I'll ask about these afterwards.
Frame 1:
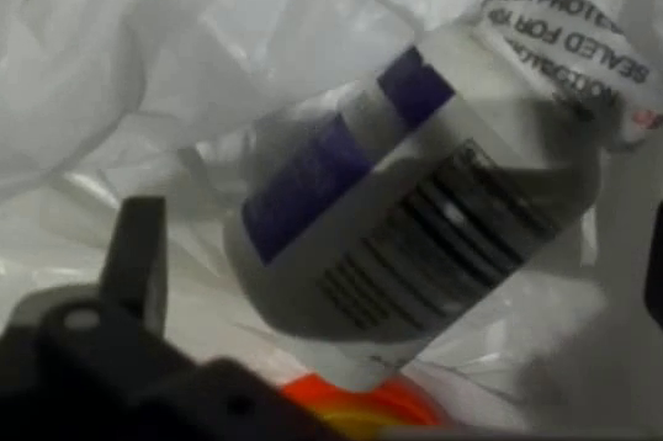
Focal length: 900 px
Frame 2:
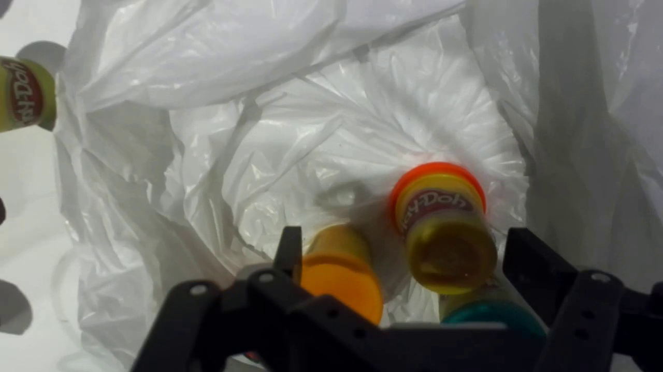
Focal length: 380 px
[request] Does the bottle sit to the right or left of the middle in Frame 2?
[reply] left
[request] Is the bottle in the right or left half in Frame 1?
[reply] right
